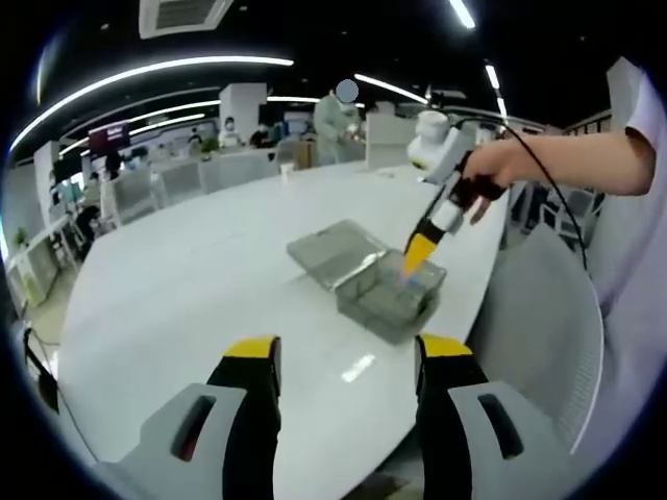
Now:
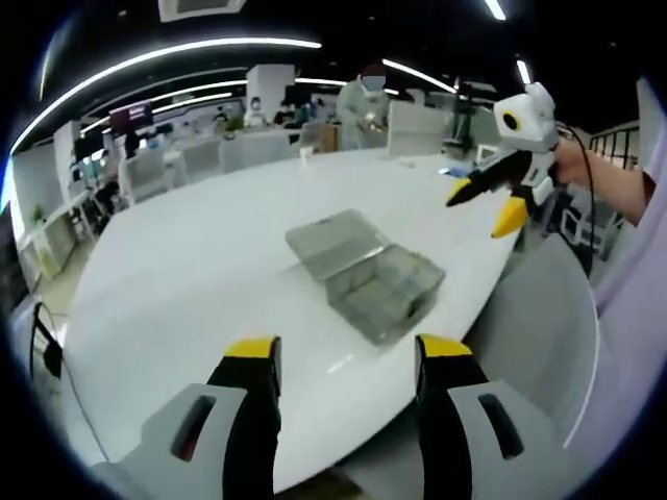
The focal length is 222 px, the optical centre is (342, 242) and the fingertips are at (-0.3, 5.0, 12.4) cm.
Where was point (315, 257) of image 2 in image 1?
[319, 267]
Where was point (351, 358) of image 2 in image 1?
[367, 362]
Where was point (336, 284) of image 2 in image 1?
[344, 292]
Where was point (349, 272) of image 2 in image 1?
[356, 278]
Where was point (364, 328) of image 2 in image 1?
[379, 330]
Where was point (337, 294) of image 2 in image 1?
[347, 300]
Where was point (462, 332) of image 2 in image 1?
[466, 330]
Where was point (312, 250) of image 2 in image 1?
[315, 260]
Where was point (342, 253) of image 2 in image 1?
[346, 261]
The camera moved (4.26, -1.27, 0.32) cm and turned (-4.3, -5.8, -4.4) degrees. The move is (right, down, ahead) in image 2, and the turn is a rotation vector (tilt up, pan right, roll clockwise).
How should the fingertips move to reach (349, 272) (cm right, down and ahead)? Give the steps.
In image 1: (356, 278)
Lens distortion: small
With the camera's turn undone = (356, 278) rotated by (4.3, 5.8, 4.4) degrees = (376, 263)
Disparity in x = 376 - 349 = 27 px
Pixels from centre = 376 - 342 = 34 px
Depth = (focal length * move right - pixels from centre * move ahead) / disparity = (222 * 4.26 - 34 * 0.32) / 27 = (945.72 - 10.88) / 27 = 934.84 / 27 = 34.6 cm
Right of the camera = (x - centre x) * depth / focal length = (349 - 342) * 34.6 / 222 = 1.1 cm
Down from the camera = (y - centre y) * depth / focal length = (272 - 242) * 34.6 / 222 = 4.7 cm
Offset = (right, down, depth) - fingertips = (1.1, 4.7, 34.6) - (-0.3, 5.0, 12.4) = (1.4, -0.3, 22.2) cm
Between the fingers? no
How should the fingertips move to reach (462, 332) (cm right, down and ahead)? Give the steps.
In image 1: (466, 330)
Lens distortion: too large to triangulate
Estimated depth ~ 28.3 cm
Right of the camera ~ 18.4 cm
Down from the camera ~ 13.9 cm
Offset = (right, down, depth) - fingertips = (18.4, 13.9, 28.3) - (-0.3, 5.0, 12.4) = (18.7, 8.9, 15.9) cm
Between the fingers? no
